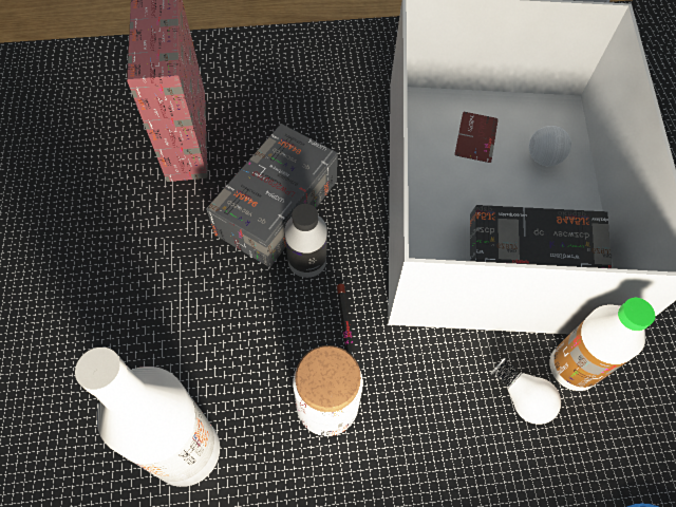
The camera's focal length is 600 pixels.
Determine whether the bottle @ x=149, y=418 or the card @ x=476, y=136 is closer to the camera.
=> the bottle
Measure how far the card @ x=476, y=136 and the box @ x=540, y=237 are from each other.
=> 20.8 cm
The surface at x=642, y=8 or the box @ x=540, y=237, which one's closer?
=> the box @ x=540, y=237
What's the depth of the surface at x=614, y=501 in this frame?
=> 66.2 cm
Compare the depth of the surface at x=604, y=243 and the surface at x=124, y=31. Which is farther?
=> the surface at x=124, y=31
